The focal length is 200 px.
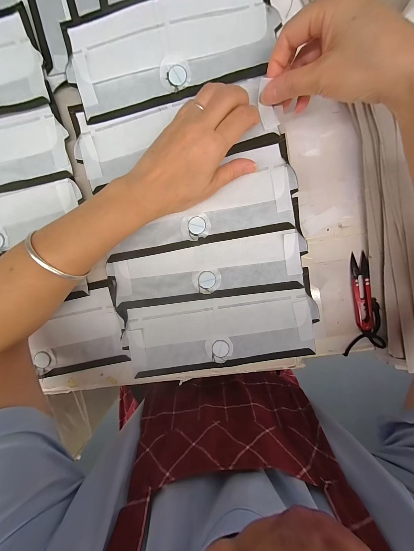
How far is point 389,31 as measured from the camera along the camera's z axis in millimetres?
146

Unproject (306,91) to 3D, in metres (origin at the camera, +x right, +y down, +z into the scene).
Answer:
(0.099, -0.182, 0.193)

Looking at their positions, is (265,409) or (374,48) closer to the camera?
(374,48)

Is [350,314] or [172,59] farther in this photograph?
[350,314]

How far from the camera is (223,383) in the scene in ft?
0.920

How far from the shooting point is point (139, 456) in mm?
198

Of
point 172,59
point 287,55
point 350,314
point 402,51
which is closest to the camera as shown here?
point 402,51

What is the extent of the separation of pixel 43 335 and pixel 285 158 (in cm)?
37.3

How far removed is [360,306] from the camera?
0.268m

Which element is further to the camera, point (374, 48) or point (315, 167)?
point (315, 167)

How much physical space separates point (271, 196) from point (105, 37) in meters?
0.260

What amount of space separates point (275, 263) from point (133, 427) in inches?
10.07

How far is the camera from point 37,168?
0.789 feet

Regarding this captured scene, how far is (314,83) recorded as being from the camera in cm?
18.5

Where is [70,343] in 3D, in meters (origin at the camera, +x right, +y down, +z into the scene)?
(-0.179, 0.090, 0.257)

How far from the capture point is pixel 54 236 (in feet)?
0.606

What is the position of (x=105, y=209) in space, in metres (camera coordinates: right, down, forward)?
(-0.098, -0.064, 0.188)

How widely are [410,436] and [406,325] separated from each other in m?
0.129

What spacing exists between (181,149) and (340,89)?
0.154 m

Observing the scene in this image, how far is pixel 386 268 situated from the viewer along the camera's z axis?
0.251 meters

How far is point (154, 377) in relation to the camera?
25.9 cm

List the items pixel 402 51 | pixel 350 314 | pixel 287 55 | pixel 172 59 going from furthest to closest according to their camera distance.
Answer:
pixel 350 314
pixel 172 59
pixel 287 55
pixel 402 51

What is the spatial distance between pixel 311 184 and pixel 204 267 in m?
0.182
